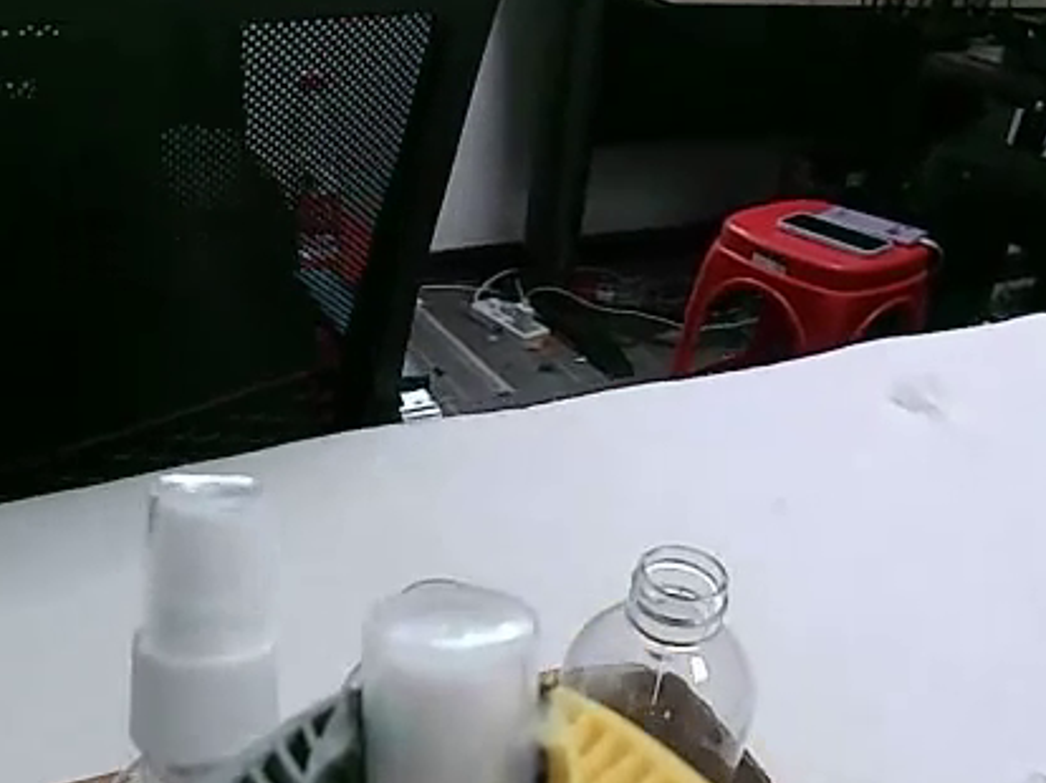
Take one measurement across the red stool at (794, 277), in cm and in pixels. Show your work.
Actual span ≈ 33.8 cm
Endpoints: (690, 295), (927, 256)
Span in the image = √((927 - 690)² + (295 - 256)²) = 240 px
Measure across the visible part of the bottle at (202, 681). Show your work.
Actual span ≈ 2.3 cm
Endpoints: (132, 668), (276, 696)
Span in the image = √((276 - 132)² + (696 - 668)²) = 147 px
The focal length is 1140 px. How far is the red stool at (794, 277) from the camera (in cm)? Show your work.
Distance from the camera = focal length × actual span / span in the image = 1140 × 33.8 / 240 = 160.6 cm
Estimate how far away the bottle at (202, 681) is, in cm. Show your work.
Distance from the camera = focal length × actual span / span in the image = 1140 × 2.3 / 147 = 17.8 cm
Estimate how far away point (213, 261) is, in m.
0.558
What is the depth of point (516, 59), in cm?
212.8
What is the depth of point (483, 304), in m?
2.272
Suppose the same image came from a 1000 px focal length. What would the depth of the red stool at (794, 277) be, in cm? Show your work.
Distance from the camera = focal length × actual span / span in the image = 1000 × 33.8 / 240 = 140.8 cm
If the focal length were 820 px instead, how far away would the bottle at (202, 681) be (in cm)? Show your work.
Distance from the camera = focal length × actual span / span in the image = 820 × 2.3 / 147 = 12.8 cm
